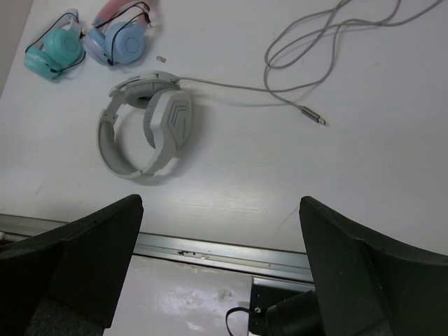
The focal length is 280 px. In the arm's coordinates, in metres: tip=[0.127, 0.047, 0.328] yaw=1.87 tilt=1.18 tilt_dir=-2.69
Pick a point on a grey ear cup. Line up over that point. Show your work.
Grey ear cup: at (138, 94)
Where the gripper would land: (296, 230)
Offset right in the image ≈ -0.262 m
Offset up in the image ≈ 0.246 m
Image right, in the arm's axes = (cos(yaw), sin(yaw)) = (cos(1.87), sin(1.87)) = (-0.295, 0.956)
Image up, in the arm's axes = (-sin(yaw), cos(yaw)) = (-0.956, -0.295)
Move = offset right * image right + offset up * image up = -0.262 * (-0.295, 0.956) + 0.246 * (-0.956, -0.295) = (-0.158, -0.323) m
Target = tip + move = (0.127, 0.047) + (-0.158, -0.323) = (-0.031, -0.276) m
Distance to move = sqrt((-0.158)^2 + (-0.323)^2) = 0.360 m
Lined up before moving (within 0.02 m)? 0.360 >= 0.02, so no
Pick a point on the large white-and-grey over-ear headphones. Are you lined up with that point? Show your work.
Large white-and-grey over-ear headphones: at (155, 92)
Where the gripper would land: (296, 230)
Offset right in the image ≈ -0.227 m
Offset up in the image ≈ 0.245 m
Image right, in the arm's axes = (cos(yaw), sin(yaw)) = (cos(1.87), sin(1.87)) = (-0.295, 0.956)
Image up, in the arm's axes = (-sin(yaw), cos(yaw)) = (-0.956, -0.295)
Move = offset right * image right + offset up * image up = -0.227 * (-0.295, 0.956) + 0.245 * (-0.956, -0.295) = (-0.167, -0.289) m
Target = tip + move = (0.127, 0.047) + (-0.167, -0.289) = (-0.040, -0.242) m
Distance to move = sqrt((-0.167)^2 + (-0.289)^2) = 0.334 m
Lined up (within 0.02 m)? 0.334 >= 0.02, so no
